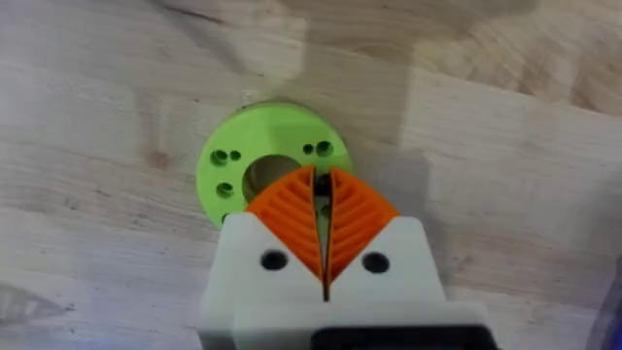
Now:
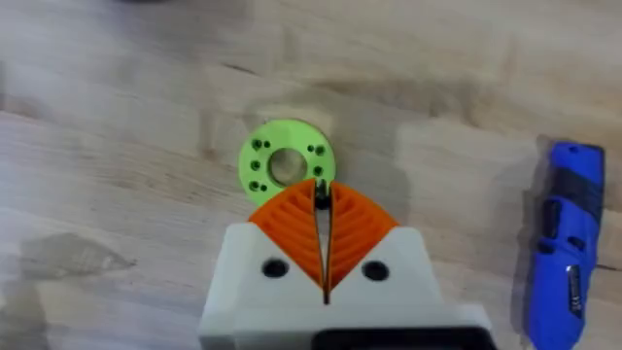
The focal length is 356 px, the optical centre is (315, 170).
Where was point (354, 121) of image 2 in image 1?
[386, 100]
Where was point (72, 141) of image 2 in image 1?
out of view
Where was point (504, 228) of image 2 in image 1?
[598, 249]
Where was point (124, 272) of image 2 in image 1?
[60, 319]
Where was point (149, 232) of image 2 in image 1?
[84, 270]
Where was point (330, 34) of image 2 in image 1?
out of view
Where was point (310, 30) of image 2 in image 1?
out of view
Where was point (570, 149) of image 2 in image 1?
out of view
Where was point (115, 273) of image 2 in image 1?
[47, 321]
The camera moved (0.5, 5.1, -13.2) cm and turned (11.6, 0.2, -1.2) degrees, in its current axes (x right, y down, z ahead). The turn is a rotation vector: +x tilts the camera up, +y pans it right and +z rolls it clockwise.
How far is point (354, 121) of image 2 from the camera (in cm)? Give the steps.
Same point in image 1: (386, 100)
Lens distortion: small
Corrected for the turn = (386, 100) rotated by (-11.6, -0.2, 1.2) degrees = (384, 174)
Disparity in y = 174 − 121 = 53 px
Pixels from centre = 174 − 170 = 4 px
Depth = (focal length × move down − pixels from centre × move ahead) ÷ disparity = (356 × 5.1 − 4 × (-13.2)) ÷ 53 = (1815.6 − (-52.8)) ÷ 53 = 1868.4 ÷ 53 = 35.3 cm
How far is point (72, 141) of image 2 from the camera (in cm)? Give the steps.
Same point in image 1: out of view, so can't triangulate
Estimated depth ≈ 34.2 cm
